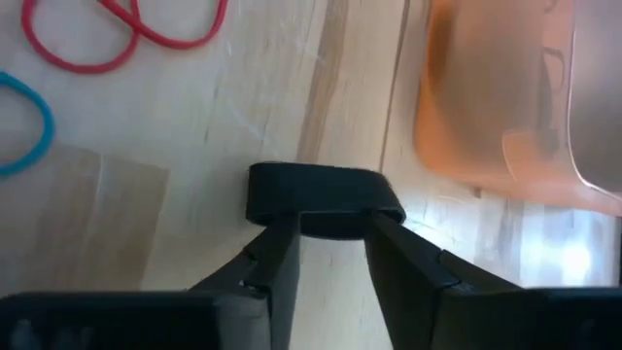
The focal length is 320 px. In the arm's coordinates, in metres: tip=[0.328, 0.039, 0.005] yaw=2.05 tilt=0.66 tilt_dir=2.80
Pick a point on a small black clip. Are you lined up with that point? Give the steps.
Small black clip: at (321, 198)
Going straight down, the gripper lands at: (340, 226)
Error right in the picture ≈ -0.007 m
Error up in the picture ≈ 0.010 m
Picture right, in the arm's axes = (cos(yaw), sin(yaw)) = (cos(2.05), sin(2.05)) = (-0.461, 0.887)
Picture up, in the arm's axes = (-sin(yaw), cos(yaw)) = (-0.887, -0.461)
Move = error right × picture right + error up × picture up = -0.007 × (-0.461, 0.887) + 0.010 × (-0.887, -0.461) = (-0.006, -0.011) m
Target = tip + move = (0.328, 0.039) + (-0.006, -0.011) = (0.322, 0.028) m
Length of the move = √((-0.006)² + (-0.011)²) = 0.013 m
Lined up (within 0.02 m)? 0.013 < 0.02, so yes
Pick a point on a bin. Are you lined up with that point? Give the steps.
Bin: at (505, 97)
Going straight down, the gripper lands at: (340, 226)
Error right in the picture ≈ 0.061 m
Error up in the picture ≈ 0.048 m
Picture right, in the arm's axes = (cos(yaw), sin(yaw)) = (cos(2.05), sin(2.05)) = (-0.461, 0.887)
Picture up, in the arm's axes = (-sin(yaw), cos(yaw)) = (-0.887, -0.461)
Move = error right × picture right + error up × picture up = 0.061 × (-0.461, 0.887) + 0.048 × (-0.887, -0.461) = (-0.071, 0.032) m
Target = tip + move = (0.328, 0.039) + (-0.071, 0.032) = (0.257, 0.071) m
Length of the move = √((-0.071)² + 0.032²) = 0.078 m
Lined up (within 0.02 m)? 0.078 ≥ 0.02, so no
